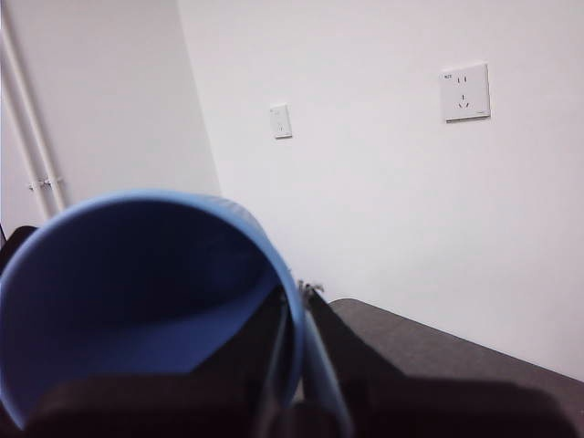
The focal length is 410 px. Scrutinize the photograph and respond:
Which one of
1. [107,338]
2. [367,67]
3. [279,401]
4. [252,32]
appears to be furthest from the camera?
[252,32]

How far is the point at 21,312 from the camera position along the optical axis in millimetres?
117

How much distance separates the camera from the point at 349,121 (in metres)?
0.921

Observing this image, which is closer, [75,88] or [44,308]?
[44,308]

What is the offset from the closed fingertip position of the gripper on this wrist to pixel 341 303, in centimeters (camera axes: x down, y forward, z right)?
(20.8, 101.6, 11.6)

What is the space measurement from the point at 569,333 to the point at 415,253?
0.312 meters

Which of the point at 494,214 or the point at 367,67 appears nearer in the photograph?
the point at 494,214

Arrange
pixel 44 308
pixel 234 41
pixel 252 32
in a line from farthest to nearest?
1. pixel 234 41
2. pixel 252 32
3. pixel 44 308

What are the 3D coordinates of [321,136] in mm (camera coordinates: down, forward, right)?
(-198, 999, 54)

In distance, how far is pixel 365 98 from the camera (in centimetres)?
87.0

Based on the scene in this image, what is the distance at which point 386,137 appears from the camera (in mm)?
864

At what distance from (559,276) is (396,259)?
1.105 feet

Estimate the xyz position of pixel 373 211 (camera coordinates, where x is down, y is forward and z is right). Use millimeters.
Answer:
(-15, 960, 174)

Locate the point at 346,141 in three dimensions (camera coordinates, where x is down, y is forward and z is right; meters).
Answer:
(-0.175, 0.948, 0.108)

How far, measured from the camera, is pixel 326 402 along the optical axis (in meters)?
0.085

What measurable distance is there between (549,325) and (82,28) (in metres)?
1.341

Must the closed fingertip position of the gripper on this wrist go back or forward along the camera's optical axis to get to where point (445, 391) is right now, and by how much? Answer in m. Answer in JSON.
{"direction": "back", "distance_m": 0.066}

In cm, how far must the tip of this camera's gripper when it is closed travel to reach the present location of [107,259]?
7.5

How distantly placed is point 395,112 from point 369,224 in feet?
0.906

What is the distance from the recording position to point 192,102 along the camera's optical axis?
1330 mm

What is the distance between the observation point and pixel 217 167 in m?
1.413

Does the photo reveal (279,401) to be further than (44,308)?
No

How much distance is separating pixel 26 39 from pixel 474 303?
4.255ft

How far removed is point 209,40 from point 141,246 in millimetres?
1194

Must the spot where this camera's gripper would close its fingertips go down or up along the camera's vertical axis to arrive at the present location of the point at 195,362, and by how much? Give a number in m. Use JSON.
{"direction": "down", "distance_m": 0.029}

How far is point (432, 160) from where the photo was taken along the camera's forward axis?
80.2 cm

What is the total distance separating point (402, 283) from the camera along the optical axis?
3.164ft
